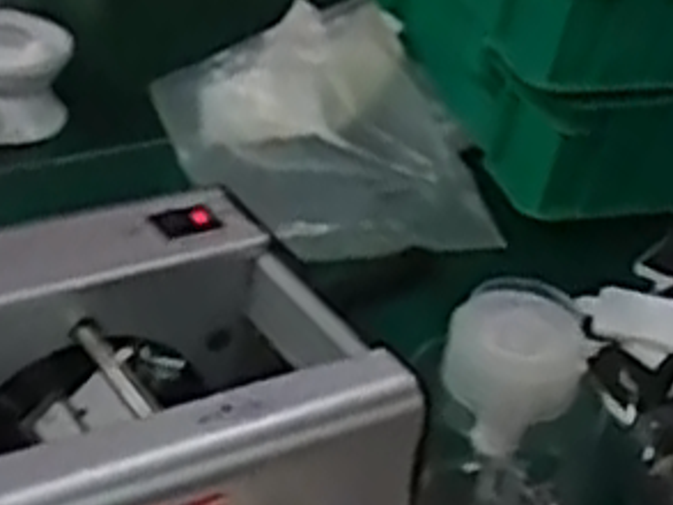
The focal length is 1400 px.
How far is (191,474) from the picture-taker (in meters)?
0.34

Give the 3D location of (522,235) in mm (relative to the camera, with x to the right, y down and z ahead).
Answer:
(93, -9, 703)

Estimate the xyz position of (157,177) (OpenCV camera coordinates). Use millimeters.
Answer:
(-94, -39, 733)

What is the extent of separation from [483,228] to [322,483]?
35.7 centimetres

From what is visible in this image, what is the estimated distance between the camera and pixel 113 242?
41.4cm

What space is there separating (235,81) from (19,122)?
0.392 feet

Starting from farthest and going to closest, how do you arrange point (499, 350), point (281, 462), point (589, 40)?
1. point (589, 40)
2. point (499, 350)
3. point (281, 462)

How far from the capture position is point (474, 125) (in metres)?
0.79

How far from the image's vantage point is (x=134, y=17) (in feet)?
3.13

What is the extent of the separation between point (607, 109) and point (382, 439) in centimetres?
38.2

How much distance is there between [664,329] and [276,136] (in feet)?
0.75

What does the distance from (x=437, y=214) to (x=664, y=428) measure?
21.0 cm

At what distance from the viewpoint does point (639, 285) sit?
68.1cm

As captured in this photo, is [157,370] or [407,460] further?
[157,370]

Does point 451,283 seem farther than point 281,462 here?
Yes

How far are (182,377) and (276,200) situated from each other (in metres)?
0.28

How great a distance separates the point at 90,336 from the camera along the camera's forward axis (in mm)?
400

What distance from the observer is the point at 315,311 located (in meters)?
0.40

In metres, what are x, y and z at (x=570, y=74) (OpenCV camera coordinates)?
(0.109, -0.083, 0.652)

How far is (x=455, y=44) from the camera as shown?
2.501ft

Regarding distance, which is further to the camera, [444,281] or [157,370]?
[444,281]

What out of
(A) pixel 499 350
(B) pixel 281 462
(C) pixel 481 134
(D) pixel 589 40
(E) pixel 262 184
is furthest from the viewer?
(C) pixel 481 134

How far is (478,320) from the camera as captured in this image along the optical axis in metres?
0.42
